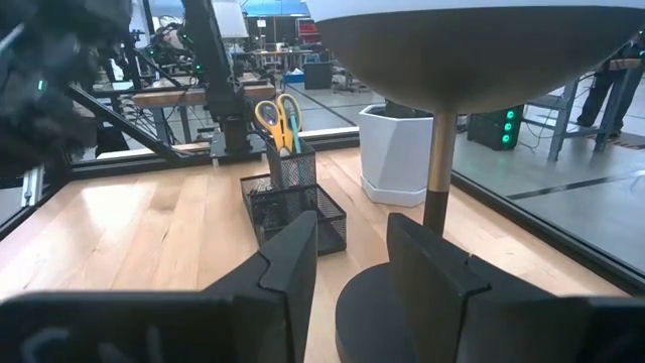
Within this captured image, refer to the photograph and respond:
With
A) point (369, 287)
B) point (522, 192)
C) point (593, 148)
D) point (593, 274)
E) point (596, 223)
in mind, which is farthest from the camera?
point (593, 148)

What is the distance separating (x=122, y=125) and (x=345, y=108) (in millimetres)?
3422

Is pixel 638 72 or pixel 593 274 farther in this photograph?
pixel 638 72

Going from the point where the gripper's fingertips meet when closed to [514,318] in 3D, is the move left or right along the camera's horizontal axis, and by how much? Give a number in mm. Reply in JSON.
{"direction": "right", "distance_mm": 18}

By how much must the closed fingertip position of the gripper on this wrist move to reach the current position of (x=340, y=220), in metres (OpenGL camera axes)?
(0.013, -0.032, -0.303)

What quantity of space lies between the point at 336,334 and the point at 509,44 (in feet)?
0.852

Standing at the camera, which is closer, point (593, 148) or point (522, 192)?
point (522, 192)

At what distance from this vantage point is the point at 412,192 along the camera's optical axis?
52.6 cm

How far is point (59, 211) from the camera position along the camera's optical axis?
0.546m

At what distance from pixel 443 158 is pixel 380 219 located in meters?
0.279

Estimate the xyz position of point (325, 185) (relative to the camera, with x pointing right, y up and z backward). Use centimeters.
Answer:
(0.6, -1.0, -62.4)

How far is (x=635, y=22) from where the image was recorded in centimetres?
14.3

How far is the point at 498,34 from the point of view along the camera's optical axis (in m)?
0.137

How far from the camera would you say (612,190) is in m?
2.442

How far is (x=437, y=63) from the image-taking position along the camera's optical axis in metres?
0.156

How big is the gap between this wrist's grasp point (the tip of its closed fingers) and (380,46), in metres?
0.102

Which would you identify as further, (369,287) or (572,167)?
(572,167)

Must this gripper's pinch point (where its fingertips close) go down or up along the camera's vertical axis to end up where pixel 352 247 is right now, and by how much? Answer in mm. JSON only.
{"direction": "down", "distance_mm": 71}

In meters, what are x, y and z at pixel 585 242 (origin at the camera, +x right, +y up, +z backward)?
(0.332, -0.079, -0.406)

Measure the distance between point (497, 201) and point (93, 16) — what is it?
0.584 meters

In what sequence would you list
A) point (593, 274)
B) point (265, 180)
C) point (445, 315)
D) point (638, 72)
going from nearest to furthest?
point (445, 315) → point (593, 274) → point (265, 180) → point (638, 72)

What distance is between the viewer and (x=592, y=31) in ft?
0.453

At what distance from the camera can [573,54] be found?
0.479 ft

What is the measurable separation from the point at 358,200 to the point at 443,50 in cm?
42.2

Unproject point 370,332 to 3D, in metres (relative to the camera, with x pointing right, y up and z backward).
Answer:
(0.042, -0.133, -0.283)

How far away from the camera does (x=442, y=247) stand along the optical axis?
78mm

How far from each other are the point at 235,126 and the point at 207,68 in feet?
0.443
